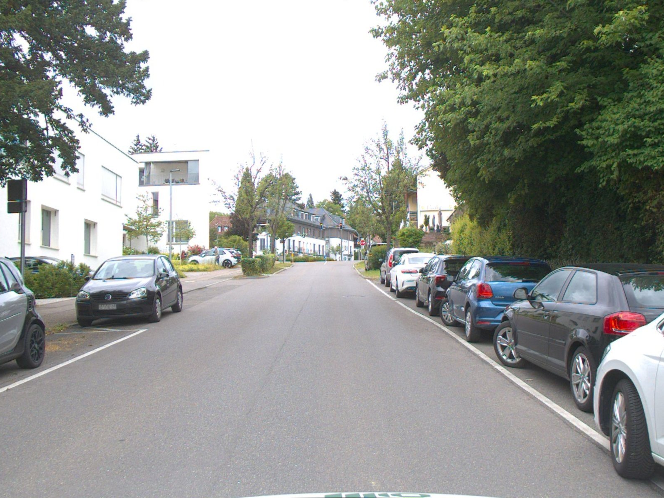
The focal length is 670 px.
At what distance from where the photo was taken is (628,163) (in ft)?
38.2

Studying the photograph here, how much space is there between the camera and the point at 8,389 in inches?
302

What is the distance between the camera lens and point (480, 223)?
26.0 m

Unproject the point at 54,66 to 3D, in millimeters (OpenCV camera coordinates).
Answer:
(-5615, -3524, 13625)

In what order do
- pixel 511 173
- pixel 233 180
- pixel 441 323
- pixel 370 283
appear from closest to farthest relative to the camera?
1. pixel 441 323
2. pixel 511 173
3. pixel 370 283
4. pixel 233 180

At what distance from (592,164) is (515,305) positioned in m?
5.32

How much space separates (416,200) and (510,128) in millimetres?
56266

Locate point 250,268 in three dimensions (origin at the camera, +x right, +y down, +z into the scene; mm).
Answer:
(-4675, 1049, 38367)

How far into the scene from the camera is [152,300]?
48.7ft

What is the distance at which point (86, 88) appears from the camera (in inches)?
534

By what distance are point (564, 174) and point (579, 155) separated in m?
0.54

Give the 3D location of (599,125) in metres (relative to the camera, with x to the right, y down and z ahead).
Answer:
(5.02, -2.20, 12.49)

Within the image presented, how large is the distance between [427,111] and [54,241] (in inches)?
929

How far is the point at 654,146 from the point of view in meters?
10.9

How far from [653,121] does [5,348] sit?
33.6ft

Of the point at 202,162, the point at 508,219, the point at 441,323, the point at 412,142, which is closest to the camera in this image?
the point at 441,323

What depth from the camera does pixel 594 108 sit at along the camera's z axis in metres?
13.1

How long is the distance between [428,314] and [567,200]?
16.4ft

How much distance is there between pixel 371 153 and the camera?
40.3 meters

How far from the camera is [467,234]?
92.6 feet

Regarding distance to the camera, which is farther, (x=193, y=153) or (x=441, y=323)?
(x=193, y=153)

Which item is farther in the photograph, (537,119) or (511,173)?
(511,173)

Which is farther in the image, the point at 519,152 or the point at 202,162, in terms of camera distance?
the point at 202,162
